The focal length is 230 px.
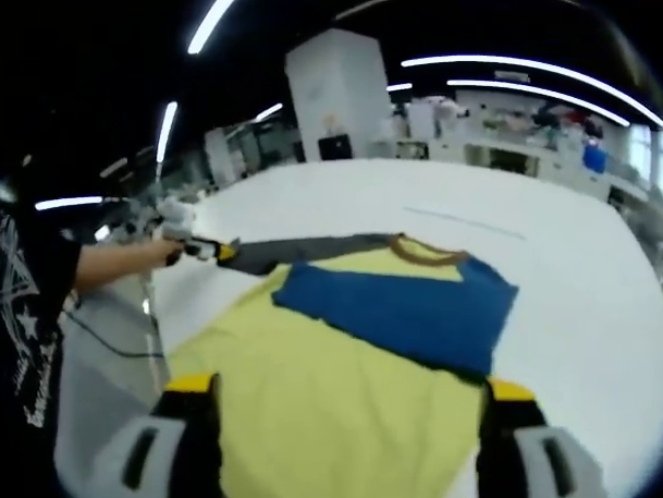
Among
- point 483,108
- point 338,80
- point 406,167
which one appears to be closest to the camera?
point 406,167

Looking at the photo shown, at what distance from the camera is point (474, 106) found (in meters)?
4.212

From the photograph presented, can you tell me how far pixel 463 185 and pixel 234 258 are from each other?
689mm

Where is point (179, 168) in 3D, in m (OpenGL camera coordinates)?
(-3.393, 1.869, -4.044)

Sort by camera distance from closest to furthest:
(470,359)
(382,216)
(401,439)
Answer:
1. (401,439)
2. (470,359)
3. (382,216)

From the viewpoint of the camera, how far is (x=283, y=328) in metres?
0.278

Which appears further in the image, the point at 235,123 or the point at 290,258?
the point at 235,123

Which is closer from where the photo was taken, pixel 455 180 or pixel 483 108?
pixel 455 180

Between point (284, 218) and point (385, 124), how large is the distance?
2.290 meters

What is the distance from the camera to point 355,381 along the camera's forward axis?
19.3cm

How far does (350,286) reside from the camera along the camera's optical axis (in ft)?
1.040

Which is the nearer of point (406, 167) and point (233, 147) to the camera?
point (406, 167)

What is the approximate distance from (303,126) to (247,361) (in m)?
3.284

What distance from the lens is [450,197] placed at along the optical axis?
54.8 centimetres

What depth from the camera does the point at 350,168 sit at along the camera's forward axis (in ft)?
3.636

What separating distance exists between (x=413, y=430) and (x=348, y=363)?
9.8cm

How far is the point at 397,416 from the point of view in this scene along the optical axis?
0.496 ft

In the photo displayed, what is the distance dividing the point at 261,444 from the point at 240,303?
0.227 metres

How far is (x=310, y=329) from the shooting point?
0.872ft

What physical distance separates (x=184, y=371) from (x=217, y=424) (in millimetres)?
246

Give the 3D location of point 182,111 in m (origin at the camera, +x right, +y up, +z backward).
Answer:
(-3.227, 3.031, -3.478)

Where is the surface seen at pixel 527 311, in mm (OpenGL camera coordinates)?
(244, -71, -200)

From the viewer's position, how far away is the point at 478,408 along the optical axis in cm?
13.2
